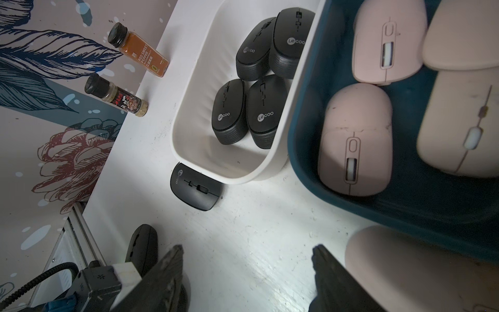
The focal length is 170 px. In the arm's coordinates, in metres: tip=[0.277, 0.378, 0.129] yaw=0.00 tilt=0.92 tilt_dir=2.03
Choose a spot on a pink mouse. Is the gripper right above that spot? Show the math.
Pink mouse: at (405, 270)
Spot straight below the gripper: (302, 236)
Error right in the image ≈ 0.078 m
Error up in the image ≈ -0.014 m
Image right, in the arm's axes = (cos(yaw), sin(yaw)) = (cos(0.00), sin(0.00)) = (1.000, 0.000)
Image up, in the arm's axes = (-sin(yaw), cos(yaw)) = (0.000, 1.000)
Move = error right × image right + error up × image up = 0.078 × (1.000, 0.000) + (-0.014) × (0.000, 1.000) = (0.078, -0.014) m
Target = tip + move = (0.277, 0.378) + (0.078, -0.014) = (0.355, 0.364) m
Distance to move = √(0.078² + (-0.014)²) = 0.079 m
Lined up (within 0.02 m)? 0.079 ≥ 0.02, so no
